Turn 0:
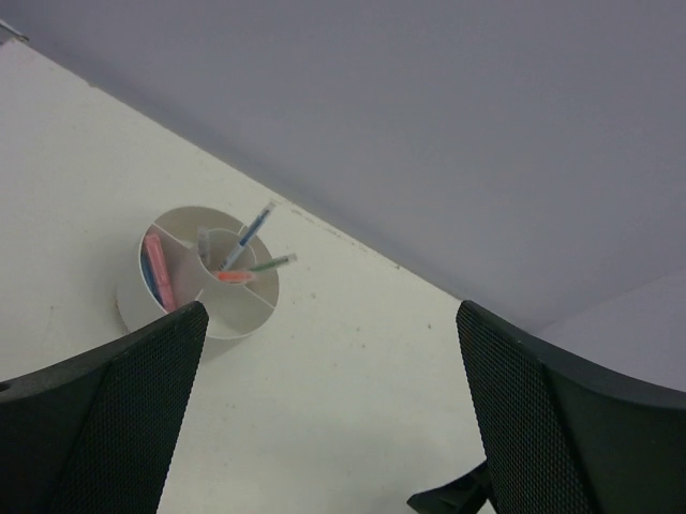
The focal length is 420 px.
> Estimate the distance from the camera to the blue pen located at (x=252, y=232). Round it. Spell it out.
Forty-one centimetres.
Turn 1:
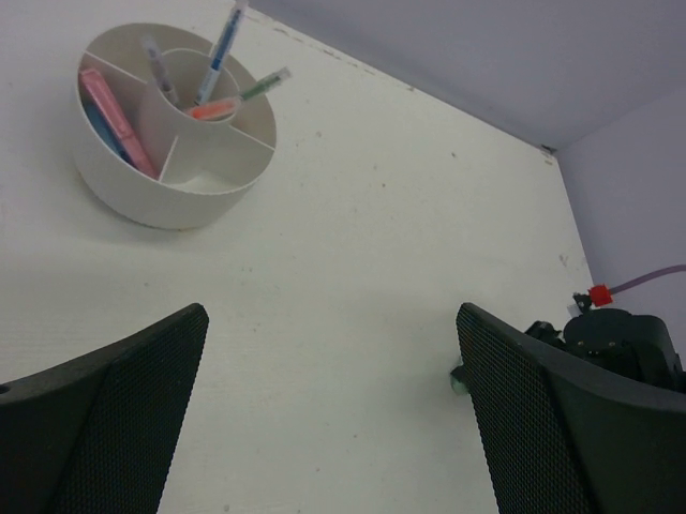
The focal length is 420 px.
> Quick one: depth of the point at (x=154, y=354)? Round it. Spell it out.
Eleven centimetres.
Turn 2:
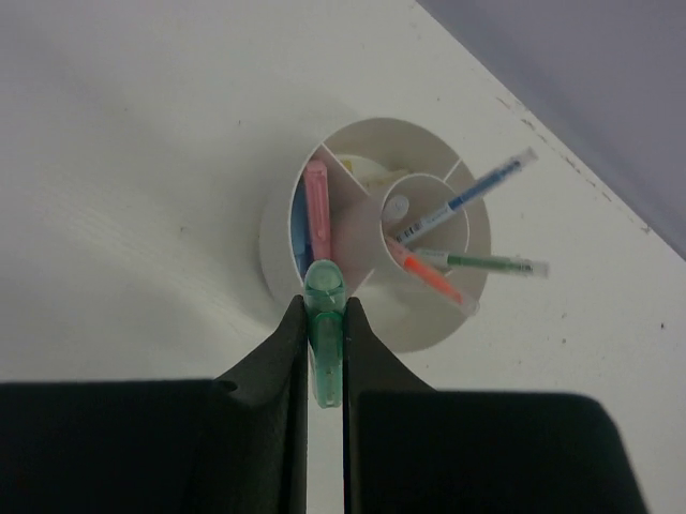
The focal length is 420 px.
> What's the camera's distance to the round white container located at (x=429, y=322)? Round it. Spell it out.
Twenty-nine centimetres.
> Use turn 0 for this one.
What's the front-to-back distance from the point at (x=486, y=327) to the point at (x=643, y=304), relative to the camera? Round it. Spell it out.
Seventy-six centimetres.
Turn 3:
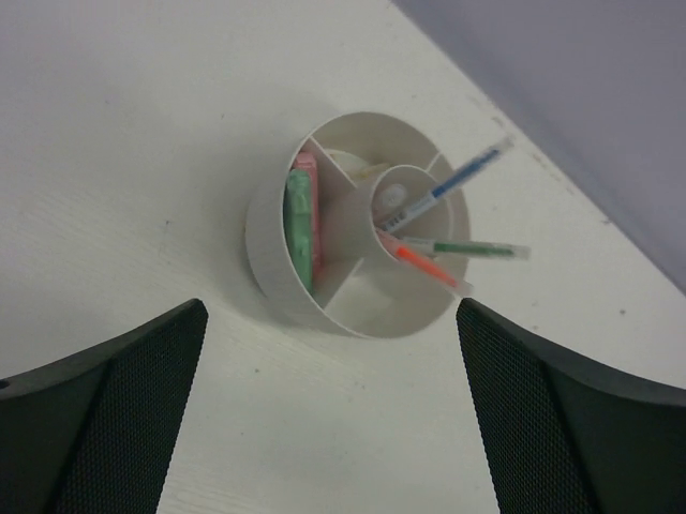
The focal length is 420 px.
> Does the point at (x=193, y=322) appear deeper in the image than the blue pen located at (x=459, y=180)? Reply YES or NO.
NO.
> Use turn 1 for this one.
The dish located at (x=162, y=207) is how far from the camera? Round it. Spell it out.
Thirty-one centimetres.
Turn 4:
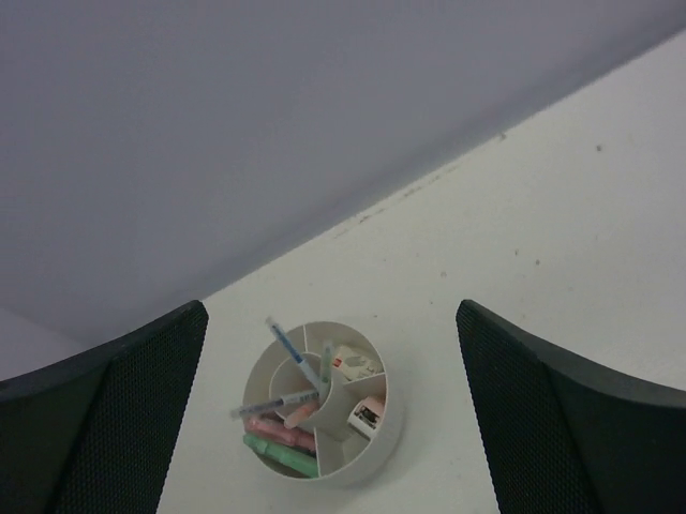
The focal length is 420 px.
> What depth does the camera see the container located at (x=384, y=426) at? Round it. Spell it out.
Thirty-six centimetres.
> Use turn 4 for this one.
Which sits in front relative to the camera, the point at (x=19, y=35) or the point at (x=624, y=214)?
The point at (x=19, y=35).
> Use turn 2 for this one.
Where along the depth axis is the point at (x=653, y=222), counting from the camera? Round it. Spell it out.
Fifty-five centimetres.
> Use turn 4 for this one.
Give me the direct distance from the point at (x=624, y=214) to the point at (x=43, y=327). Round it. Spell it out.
Seventy-seven centimetres.
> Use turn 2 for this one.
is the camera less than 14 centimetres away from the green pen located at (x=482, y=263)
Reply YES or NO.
NO.
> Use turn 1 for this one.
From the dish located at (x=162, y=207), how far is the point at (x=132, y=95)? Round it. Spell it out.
Eight centimetres.
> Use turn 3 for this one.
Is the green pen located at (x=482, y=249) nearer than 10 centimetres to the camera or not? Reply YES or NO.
NO.
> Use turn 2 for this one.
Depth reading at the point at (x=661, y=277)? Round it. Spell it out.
Fifty-four centimetres.
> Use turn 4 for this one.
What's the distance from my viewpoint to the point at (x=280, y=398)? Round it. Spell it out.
Thirty-seven centimetres.
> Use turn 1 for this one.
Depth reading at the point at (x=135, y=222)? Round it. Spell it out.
Thirty-five centimetres.
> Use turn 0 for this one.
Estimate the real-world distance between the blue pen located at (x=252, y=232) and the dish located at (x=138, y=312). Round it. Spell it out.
Thirteen centimetres.
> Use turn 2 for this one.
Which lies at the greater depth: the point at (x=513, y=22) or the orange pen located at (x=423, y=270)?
The point at (x=513, y=22).
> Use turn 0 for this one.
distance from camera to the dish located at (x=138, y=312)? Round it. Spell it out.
Thirty-eight centimetres.
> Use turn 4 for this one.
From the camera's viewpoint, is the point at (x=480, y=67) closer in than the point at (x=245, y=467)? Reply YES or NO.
NO.
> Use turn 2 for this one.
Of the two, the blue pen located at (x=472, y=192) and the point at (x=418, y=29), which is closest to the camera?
The blue pen located at (x=472, y=192).
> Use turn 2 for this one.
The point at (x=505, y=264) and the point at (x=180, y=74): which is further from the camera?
The point at (x=180, y=74).
